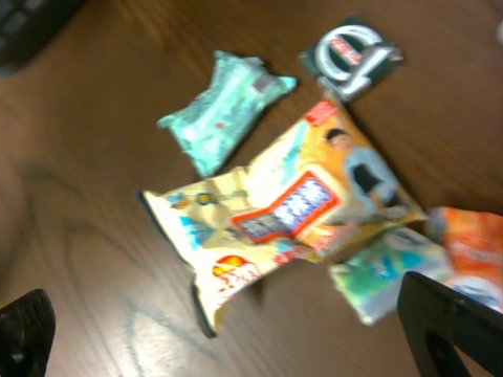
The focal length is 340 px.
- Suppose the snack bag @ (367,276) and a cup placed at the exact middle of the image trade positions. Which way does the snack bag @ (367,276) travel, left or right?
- left
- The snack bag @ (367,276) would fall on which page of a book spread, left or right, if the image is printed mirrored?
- left
